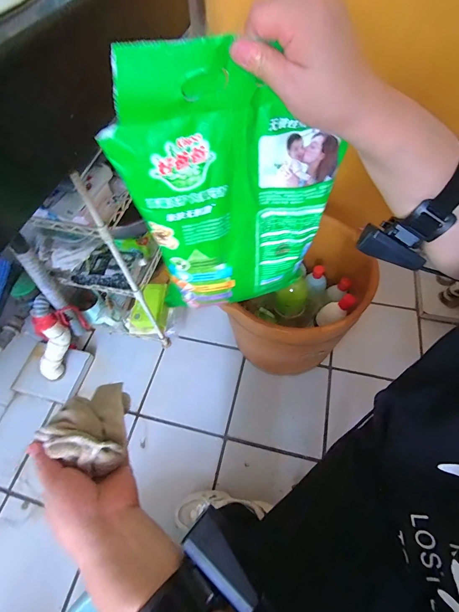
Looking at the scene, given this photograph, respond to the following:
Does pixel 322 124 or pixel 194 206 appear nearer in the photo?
pixel 322 124

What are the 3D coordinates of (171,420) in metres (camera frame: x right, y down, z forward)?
(-0.162, 0.319, 0.856)

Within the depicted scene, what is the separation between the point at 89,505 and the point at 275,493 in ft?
1.980

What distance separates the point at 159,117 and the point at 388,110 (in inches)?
7.51

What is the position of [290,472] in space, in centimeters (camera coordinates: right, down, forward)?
(15.0, 41.4, 76.2)

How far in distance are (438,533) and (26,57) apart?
72.8 cm

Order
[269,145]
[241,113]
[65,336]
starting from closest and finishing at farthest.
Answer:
[241,113] < [269,145] < [65,336]

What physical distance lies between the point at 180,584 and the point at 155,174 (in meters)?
0.343

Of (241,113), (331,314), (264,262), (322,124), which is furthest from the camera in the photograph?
(331,314)

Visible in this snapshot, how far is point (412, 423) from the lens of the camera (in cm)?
28.2

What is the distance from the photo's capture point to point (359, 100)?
23.6 centimetres

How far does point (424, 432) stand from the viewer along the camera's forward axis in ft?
0.899

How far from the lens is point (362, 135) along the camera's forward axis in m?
0.256

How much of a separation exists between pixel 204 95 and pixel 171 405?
2.543 feet

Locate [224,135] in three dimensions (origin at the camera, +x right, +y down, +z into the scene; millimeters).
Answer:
(-5, -166, 299)

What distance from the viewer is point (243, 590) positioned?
0.225 meters

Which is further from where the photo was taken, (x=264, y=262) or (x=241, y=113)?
(x=264, y=262)

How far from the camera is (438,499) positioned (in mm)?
267

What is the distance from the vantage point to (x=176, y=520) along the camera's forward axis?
698mm

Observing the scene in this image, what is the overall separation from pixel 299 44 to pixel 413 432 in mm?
330

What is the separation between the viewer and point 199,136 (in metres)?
0.291

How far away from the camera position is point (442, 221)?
0.950 feet

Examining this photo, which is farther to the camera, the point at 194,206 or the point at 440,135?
the point at 194,206
